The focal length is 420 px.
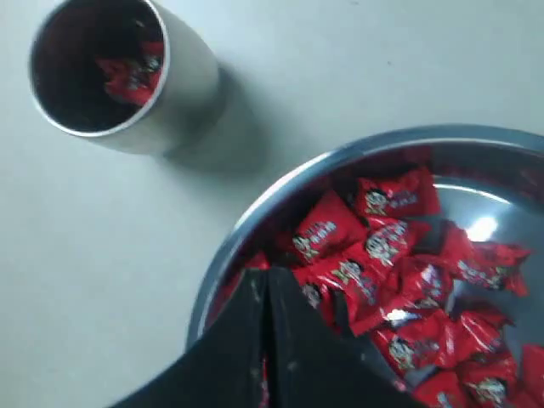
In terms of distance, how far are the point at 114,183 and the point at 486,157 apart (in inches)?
8.09

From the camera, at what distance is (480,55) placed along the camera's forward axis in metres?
0.213

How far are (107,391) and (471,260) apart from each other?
22.2 cm

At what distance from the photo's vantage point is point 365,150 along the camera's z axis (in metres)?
0.187

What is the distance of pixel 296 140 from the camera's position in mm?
234

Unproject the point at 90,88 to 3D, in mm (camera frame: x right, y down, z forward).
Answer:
(-92, -50, 216)

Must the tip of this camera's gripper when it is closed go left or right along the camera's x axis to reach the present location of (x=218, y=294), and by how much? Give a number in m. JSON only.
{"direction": "left", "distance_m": 0.025}

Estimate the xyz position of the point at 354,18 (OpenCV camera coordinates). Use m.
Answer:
(0.045, -0.091, 0.228)

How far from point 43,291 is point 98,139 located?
0.148m

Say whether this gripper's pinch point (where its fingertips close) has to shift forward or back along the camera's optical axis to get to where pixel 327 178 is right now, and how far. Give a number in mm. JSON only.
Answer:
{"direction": "forward", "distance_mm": 78}

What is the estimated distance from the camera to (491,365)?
19.9 centimetres

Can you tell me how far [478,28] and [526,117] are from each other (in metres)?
0.051

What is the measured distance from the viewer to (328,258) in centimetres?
21.3

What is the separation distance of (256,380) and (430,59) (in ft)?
0.655

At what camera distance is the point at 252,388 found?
6.3cm

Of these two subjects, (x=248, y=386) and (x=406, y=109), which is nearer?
(x=248, y=386)

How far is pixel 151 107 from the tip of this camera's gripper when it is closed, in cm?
9.4

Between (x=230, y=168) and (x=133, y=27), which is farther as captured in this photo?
(x=230, y=168)

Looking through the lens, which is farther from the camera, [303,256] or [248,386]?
[303,256]

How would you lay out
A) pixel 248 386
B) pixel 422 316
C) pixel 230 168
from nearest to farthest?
pixel 248 386
pixel 422 316
pixel 230 168

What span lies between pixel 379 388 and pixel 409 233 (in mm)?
146

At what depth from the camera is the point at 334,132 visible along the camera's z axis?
0.752 feet

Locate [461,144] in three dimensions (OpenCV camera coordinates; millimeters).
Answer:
(81, -18, 180)

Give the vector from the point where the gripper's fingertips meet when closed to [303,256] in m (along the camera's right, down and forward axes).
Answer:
(0.017, 0.004, 0.096)

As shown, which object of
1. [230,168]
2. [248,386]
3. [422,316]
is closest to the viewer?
[248,386]

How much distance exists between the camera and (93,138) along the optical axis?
0.171 m

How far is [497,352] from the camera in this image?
0.655 feet
